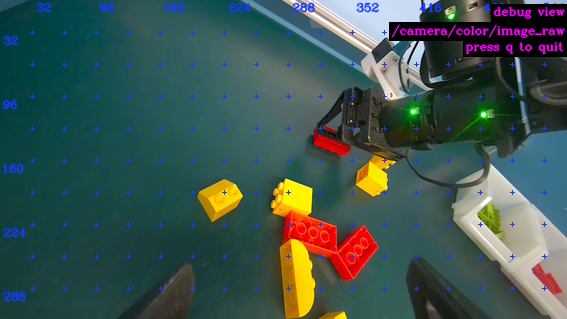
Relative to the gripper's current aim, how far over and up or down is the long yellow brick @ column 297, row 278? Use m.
right by 0.002 meters, down by 0.105 meters
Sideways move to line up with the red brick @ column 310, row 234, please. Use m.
right by 0.018 meters
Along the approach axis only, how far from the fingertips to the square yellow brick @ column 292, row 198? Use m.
approx. 0.134 meters
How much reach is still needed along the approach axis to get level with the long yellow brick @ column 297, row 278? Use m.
approx. 0.066 meters
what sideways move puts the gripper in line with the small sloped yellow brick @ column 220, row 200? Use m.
left by 0.074 meters
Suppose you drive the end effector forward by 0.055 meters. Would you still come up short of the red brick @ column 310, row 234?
yes
